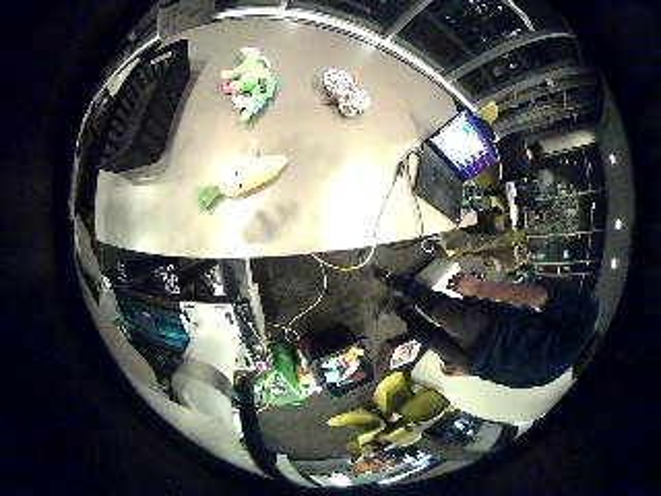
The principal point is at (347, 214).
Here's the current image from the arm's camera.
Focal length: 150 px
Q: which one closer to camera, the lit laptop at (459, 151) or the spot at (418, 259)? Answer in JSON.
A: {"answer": "lit laptop at (459, 151)"}
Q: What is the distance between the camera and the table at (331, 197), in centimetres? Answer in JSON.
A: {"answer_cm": 40.7}
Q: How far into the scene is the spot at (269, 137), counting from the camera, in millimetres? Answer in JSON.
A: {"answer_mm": 345}
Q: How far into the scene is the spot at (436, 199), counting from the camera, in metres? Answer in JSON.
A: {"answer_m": 0.592}
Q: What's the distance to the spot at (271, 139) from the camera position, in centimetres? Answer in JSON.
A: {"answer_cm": 34.6}
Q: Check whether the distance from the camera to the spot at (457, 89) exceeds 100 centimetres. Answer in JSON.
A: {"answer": true}
